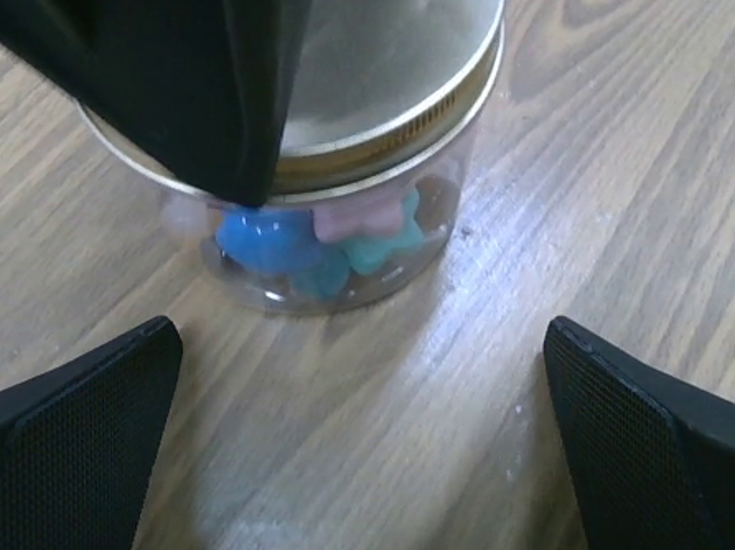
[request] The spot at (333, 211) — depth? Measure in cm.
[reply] Somewhere near 12.0 cm.
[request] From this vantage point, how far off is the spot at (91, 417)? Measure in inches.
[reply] Approximately 4.3 in.
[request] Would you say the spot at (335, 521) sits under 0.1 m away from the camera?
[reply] Nope.
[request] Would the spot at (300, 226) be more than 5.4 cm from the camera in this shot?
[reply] Yep.
